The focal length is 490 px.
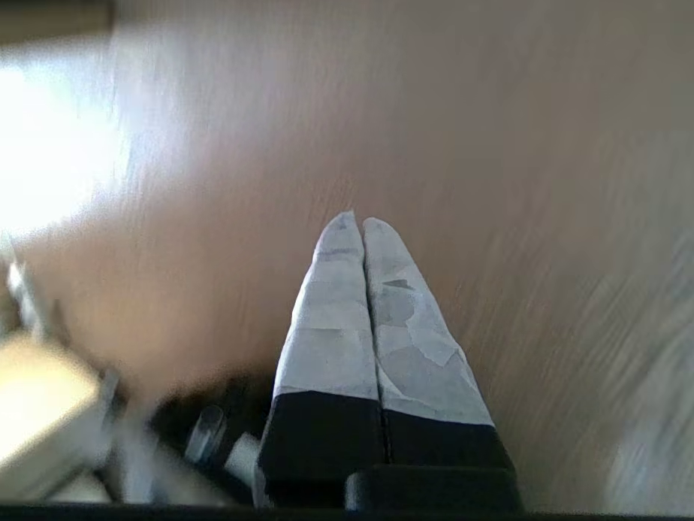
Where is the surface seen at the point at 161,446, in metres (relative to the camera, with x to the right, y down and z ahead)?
(-0.164, 0.164, 0.422)

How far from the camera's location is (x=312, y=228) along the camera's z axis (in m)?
0.559

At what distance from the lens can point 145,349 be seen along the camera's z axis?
3.344 ft

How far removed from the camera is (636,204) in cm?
35.7

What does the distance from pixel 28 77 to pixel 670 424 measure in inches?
38.26

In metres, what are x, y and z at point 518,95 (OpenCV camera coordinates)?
(0.126, -0.122, 0.367)

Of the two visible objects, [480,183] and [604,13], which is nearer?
[604,13]

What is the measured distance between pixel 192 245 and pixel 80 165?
0.930 feet

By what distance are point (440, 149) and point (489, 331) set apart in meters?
0.182

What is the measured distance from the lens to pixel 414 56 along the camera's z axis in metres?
0.397

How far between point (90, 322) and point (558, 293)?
1.086m

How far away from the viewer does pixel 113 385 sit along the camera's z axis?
1.195m

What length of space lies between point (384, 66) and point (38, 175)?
829mm

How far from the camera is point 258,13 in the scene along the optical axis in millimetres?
459

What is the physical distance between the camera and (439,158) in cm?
42.7

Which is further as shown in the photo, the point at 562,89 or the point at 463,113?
the point at 463,113

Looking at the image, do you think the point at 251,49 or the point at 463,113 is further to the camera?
the point at 251,49

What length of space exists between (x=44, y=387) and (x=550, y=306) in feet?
4.197

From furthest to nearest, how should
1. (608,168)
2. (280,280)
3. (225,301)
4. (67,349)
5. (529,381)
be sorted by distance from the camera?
(67,349), (225,301), (280,280), (529,381), (608,168)

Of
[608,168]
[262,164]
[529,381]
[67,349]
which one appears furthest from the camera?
[67,349]

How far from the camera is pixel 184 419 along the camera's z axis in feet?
1.441

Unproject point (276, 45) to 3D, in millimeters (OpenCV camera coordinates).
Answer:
(-69, -209, 466)

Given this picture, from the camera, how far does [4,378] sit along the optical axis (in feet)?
4.042
